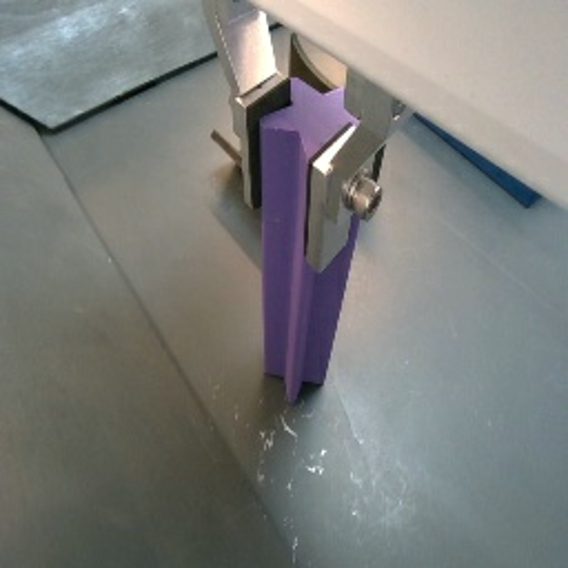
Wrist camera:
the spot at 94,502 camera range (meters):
0.142
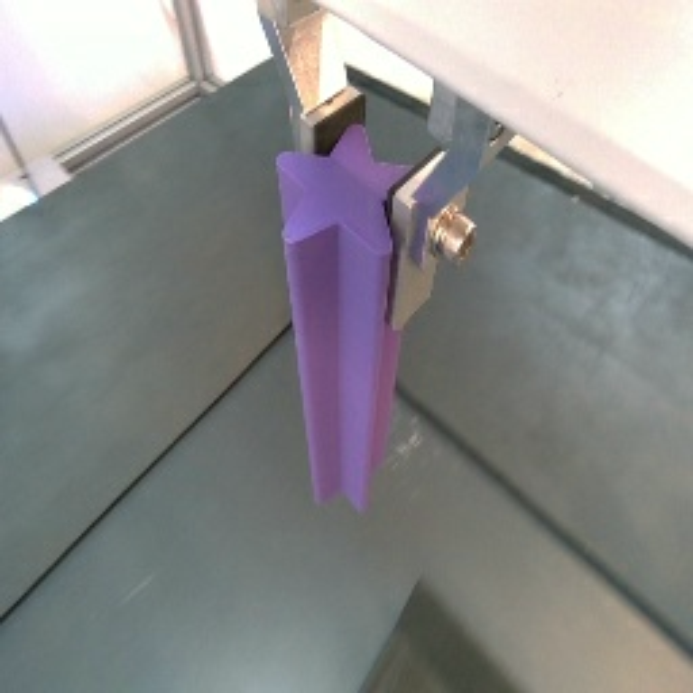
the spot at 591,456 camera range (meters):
0.362
